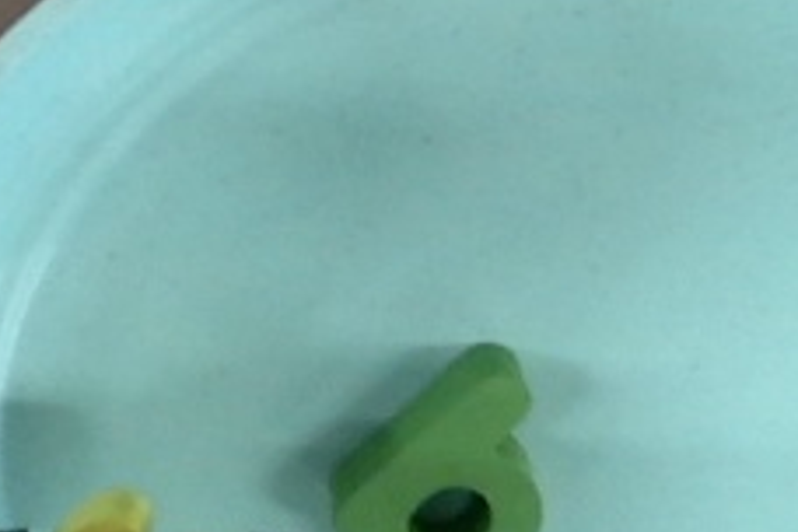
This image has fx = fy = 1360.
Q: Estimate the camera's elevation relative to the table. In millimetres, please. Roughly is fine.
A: roughly 163 millimetres
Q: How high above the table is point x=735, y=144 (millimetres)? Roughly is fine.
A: roughly 0 millimetres
